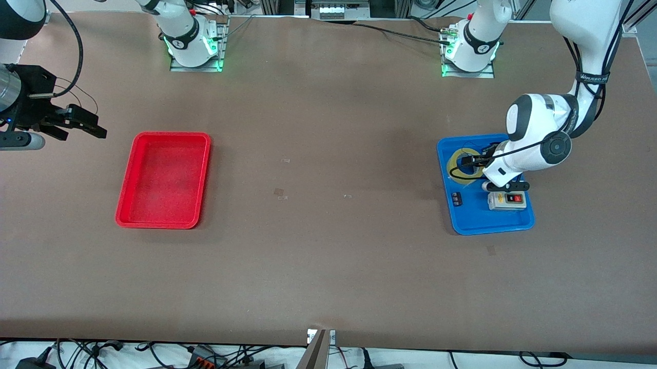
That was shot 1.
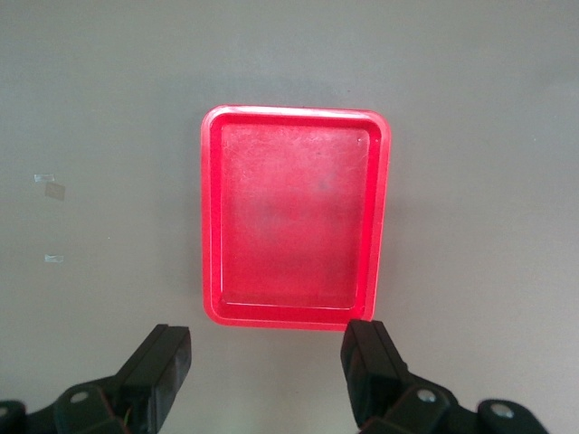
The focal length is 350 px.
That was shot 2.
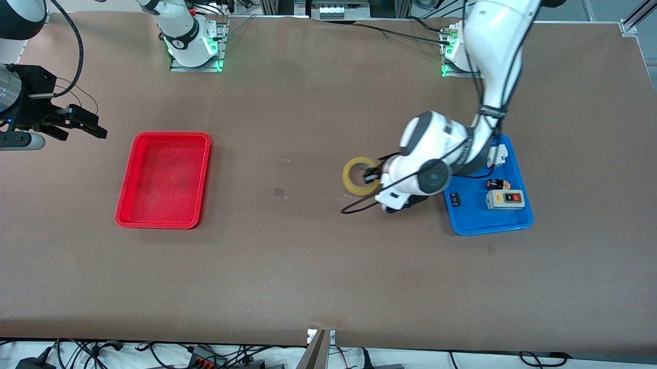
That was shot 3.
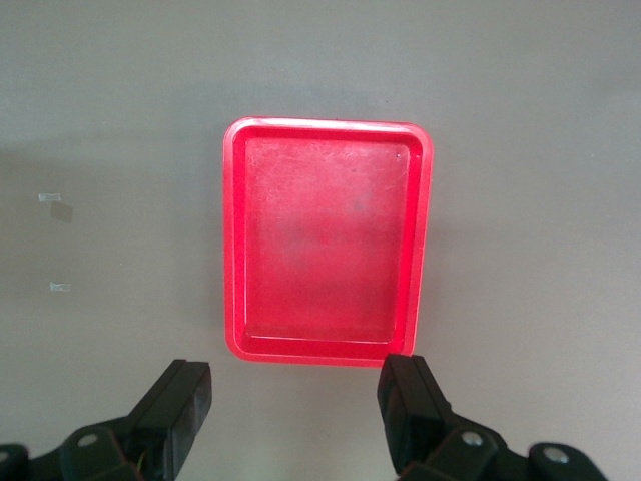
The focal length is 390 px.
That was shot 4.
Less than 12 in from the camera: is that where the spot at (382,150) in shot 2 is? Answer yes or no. No.
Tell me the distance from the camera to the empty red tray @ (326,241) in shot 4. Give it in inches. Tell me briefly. Roughly 21.2 in.
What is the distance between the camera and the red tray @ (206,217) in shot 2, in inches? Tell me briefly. I'd say 20.2 in.
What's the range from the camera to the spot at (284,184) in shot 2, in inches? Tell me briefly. Close to 20.8 in.
